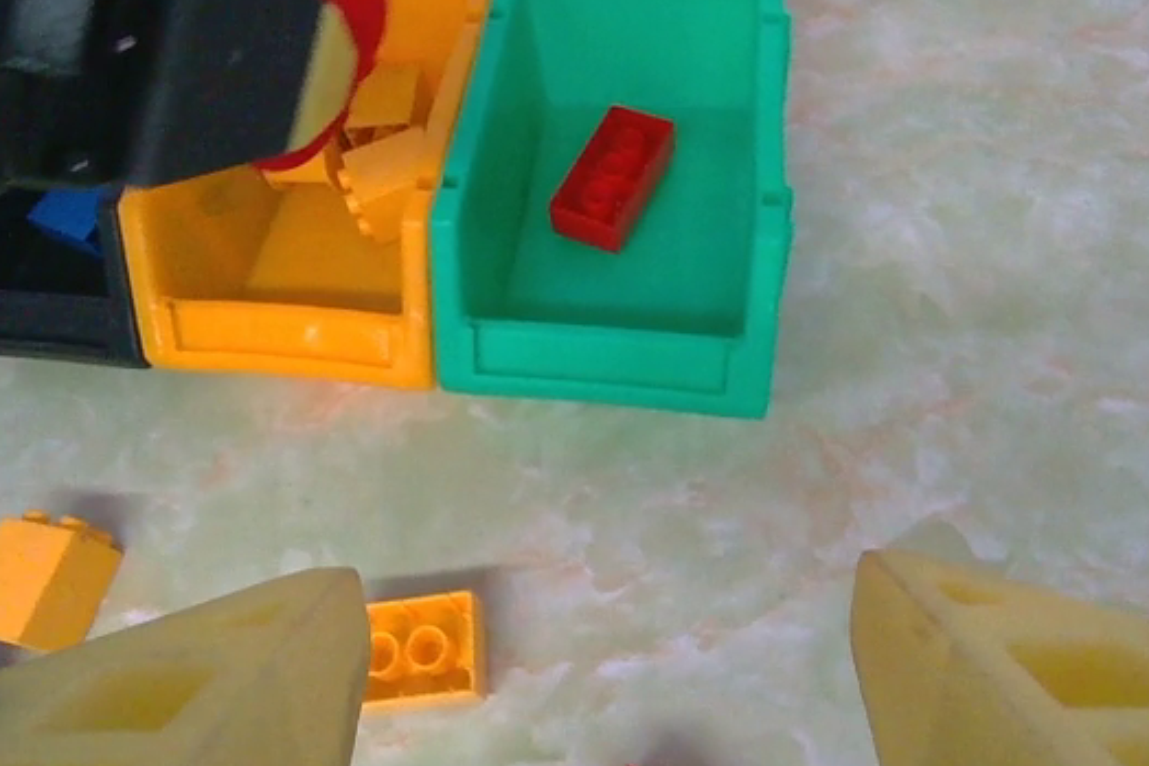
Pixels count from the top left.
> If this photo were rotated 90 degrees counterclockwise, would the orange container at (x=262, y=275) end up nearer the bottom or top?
Bottom.
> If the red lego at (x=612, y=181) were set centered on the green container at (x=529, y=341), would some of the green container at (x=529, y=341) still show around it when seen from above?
Yes.
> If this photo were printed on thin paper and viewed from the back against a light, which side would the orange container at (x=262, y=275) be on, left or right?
Right.
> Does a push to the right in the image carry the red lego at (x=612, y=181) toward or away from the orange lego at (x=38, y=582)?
Away from.
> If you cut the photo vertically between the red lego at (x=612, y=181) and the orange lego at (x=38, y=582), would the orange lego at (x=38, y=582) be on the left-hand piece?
Yes.
